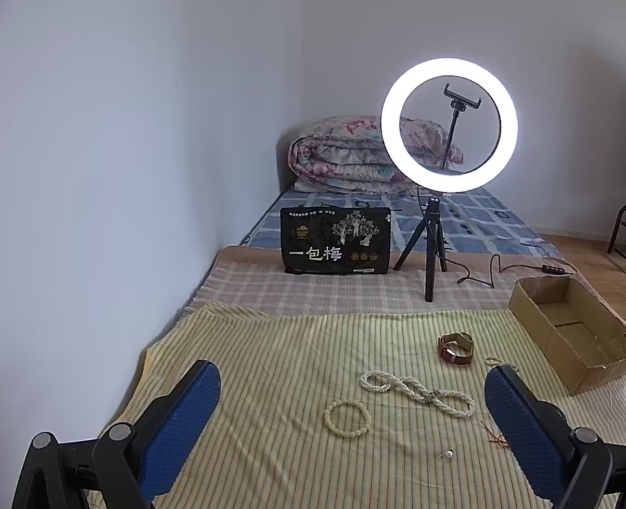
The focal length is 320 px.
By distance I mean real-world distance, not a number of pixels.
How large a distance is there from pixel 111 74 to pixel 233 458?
522 mm

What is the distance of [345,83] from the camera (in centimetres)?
158.0

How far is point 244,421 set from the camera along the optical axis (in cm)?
36.3

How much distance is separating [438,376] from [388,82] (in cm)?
161.1

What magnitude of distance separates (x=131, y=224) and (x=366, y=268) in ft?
1.550

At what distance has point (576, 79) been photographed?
124.5cm

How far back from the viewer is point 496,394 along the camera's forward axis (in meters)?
0.087

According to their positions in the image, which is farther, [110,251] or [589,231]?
[589,231]

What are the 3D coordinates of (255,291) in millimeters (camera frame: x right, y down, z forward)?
(-117, 73, 642)

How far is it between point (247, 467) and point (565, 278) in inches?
26.53

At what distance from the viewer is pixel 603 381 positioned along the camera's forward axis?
31.4 centimetres

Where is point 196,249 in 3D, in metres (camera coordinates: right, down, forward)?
(-0.251, -0.013, 0.662)

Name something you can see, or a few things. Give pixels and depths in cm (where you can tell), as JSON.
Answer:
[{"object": "empty cardboard box", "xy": [575, 331], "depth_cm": 44.6}, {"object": "long white bead necklace", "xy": [416, 391]}, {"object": "tripod", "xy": [450, 125]}, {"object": "cream bead bracelet", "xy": [347, 418]}, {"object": "folded quilt", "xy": [348, 154], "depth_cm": 126.9}, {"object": "brown watch", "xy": [456, 347], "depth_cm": 46.5}]

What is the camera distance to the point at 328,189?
132.9 cm

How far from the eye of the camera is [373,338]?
50.0 centimetres

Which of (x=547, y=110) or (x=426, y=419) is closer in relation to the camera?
(x=426, y=419)

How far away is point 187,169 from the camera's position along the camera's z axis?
1.949ft

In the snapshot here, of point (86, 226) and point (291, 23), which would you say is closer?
point (86, 226)
